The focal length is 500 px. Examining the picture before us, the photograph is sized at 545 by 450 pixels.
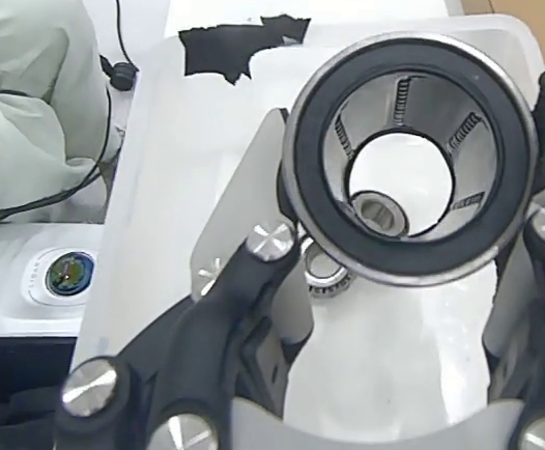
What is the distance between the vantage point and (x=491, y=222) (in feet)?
0.296

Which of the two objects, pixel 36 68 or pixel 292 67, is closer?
pixel 292 67

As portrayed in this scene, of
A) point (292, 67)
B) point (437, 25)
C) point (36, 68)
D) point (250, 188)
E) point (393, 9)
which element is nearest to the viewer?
point (250, 188)

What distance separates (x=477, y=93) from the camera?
91 millimetres

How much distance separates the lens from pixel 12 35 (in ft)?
2.120

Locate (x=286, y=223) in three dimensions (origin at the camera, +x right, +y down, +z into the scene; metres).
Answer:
(0.002, 0.000, 0.096)

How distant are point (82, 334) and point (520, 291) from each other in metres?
0.168

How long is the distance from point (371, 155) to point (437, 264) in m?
0.225

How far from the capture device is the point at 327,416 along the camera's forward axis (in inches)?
10.33

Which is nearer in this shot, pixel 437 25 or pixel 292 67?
pixel 437 25

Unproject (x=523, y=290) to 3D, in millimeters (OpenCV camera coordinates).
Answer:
(42, 12, 82)

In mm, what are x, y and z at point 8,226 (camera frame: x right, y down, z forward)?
(-303, -3, 659)

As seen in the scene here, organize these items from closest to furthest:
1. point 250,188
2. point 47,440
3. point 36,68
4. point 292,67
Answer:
point 250,188 → point 292,67 → point 47,440 → point 36,68

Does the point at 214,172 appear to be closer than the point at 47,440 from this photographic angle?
Yes

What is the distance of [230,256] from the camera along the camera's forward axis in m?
0.096

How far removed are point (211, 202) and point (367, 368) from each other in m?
0.134

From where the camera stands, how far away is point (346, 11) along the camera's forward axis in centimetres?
36.3

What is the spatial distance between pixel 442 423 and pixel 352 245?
0.188 meters

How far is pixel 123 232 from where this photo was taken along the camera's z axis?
22.3 cm

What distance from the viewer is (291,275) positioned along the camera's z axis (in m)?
0.093

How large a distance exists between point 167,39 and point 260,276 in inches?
7.85

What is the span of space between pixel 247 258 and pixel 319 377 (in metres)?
0.193

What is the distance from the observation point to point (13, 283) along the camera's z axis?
59.6 centimetres
